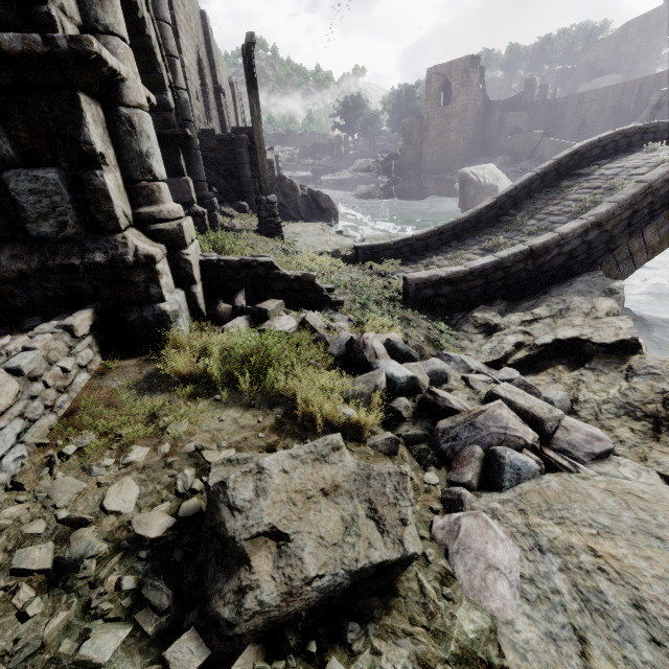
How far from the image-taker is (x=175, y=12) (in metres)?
10.7

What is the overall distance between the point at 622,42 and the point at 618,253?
80.6m

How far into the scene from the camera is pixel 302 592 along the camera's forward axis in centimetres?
160

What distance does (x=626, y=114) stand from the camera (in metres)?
33.2

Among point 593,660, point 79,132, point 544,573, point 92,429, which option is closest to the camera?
point 593,660

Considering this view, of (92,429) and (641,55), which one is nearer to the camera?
(92,429)

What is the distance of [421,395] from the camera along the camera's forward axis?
146 inches

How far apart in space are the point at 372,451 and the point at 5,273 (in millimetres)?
3885

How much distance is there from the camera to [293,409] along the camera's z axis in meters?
3.23

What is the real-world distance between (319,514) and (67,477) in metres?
1.71

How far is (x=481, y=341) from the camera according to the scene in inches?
246

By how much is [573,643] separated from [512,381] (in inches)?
128

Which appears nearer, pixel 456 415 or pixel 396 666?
pixel 396 666

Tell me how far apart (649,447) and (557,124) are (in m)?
51.6

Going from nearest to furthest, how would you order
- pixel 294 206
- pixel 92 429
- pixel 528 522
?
pixel 528 522, pixel 92 429, pixel 294 206

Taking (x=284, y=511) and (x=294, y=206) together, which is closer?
(x=284, y=511)

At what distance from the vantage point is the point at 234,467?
2.04 metres

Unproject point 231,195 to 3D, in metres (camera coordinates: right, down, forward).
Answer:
(-4.12, -5.54, 13.38)

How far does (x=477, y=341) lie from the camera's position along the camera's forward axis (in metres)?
6.28

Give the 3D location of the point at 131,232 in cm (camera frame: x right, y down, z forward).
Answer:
(-225, -113, 371)

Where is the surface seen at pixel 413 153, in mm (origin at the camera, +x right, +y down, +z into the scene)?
(11052, -25398, 46844)

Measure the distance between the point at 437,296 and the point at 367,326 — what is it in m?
2.69

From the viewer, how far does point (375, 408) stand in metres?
3.37
